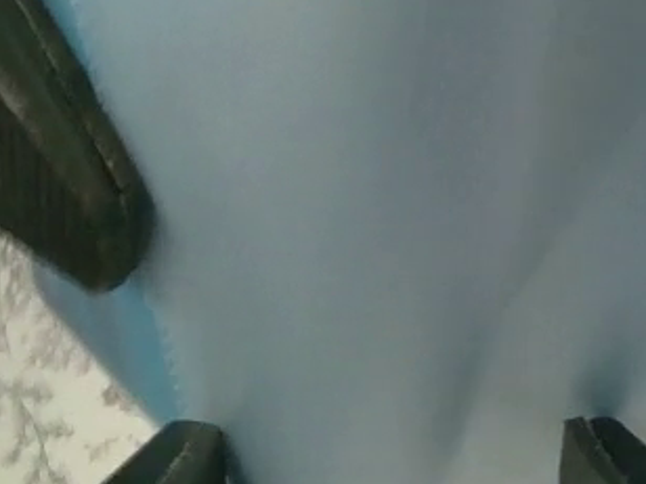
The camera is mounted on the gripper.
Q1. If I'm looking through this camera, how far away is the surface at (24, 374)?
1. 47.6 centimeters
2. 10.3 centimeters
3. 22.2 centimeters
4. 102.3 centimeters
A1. 1. 47.6 centimeters

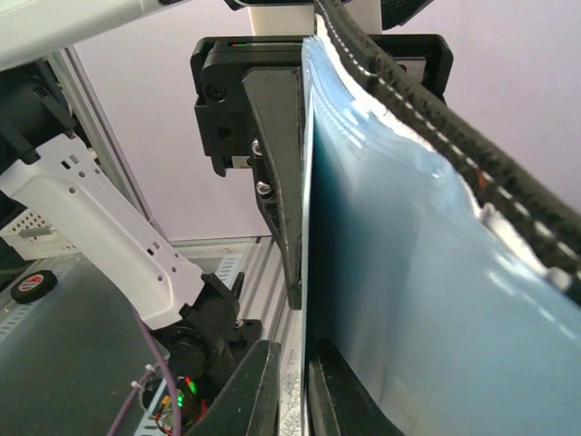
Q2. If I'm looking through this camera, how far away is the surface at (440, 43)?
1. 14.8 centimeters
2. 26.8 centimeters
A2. 1. 14.8 centimeters

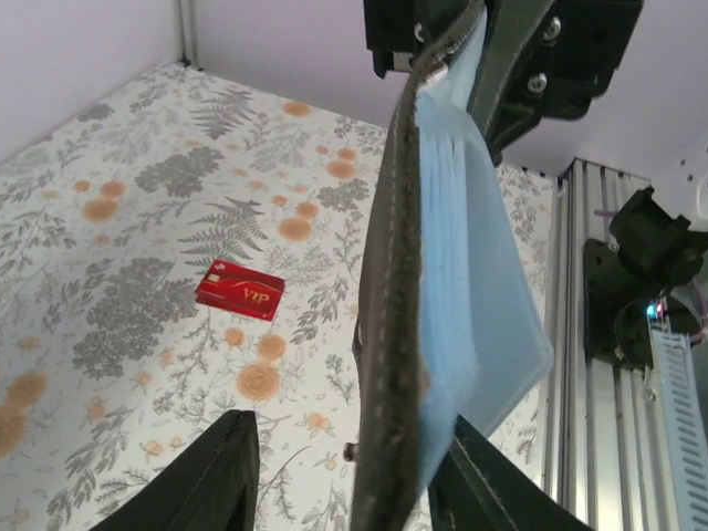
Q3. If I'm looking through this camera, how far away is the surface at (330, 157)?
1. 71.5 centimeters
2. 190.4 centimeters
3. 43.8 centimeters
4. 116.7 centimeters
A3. 1. 71.5 centimeters

